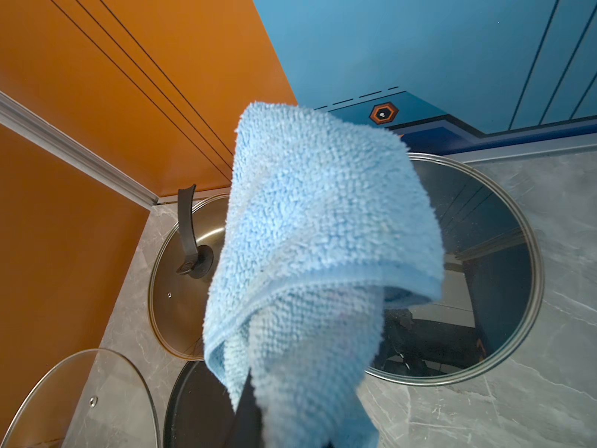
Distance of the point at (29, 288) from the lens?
21.2in
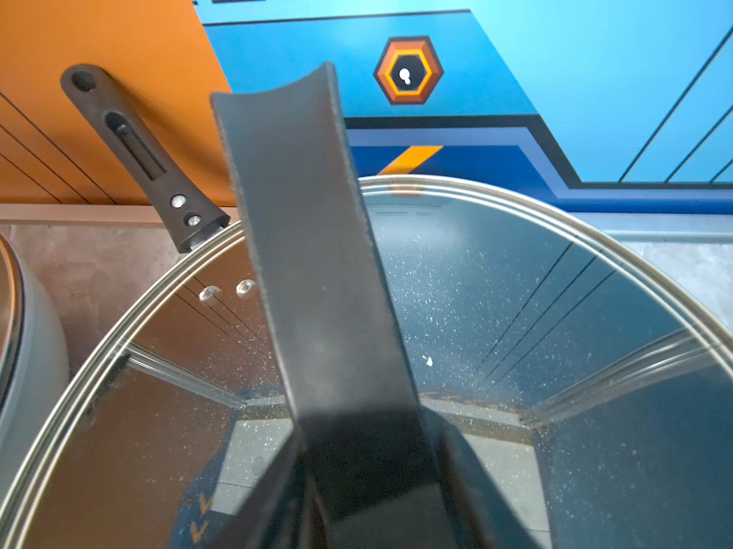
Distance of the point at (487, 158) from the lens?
10.3in
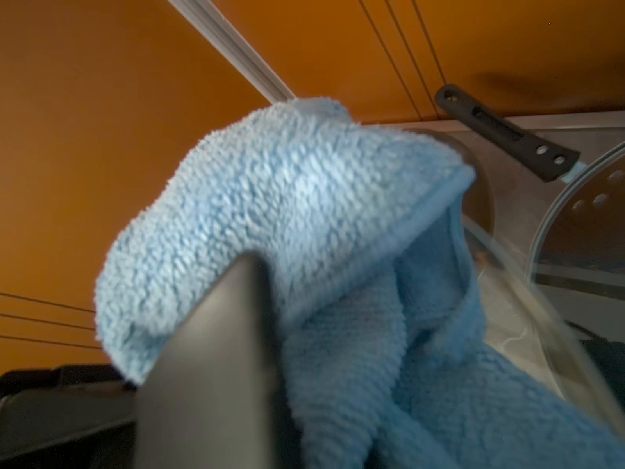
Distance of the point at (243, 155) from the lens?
2.8in
